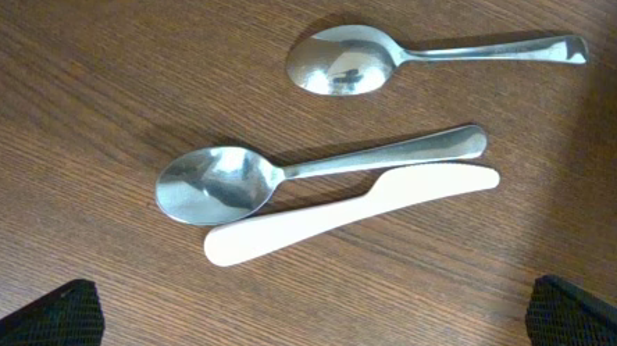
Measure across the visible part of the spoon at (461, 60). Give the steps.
Actual span ≈ 18.9 cm
Edge pixels: (288, 60), (585, 60)
Span in pixels = 585 - 288 = 297 px
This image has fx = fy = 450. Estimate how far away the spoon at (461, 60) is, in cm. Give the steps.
Distance from the camera = focal length · actual span / span in pixels = 450 · 18.9 / 297 = 28.6 cm
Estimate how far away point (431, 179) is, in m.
0.263
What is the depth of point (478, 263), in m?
0.262
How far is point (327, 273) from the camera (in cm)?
25.3
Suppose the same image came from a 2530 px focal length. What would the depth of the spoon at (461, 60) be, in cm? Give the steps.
Distance from the camera = focal length · actual span / span in pixels = 2530 · 18.9 / 297 = 161.0 cm
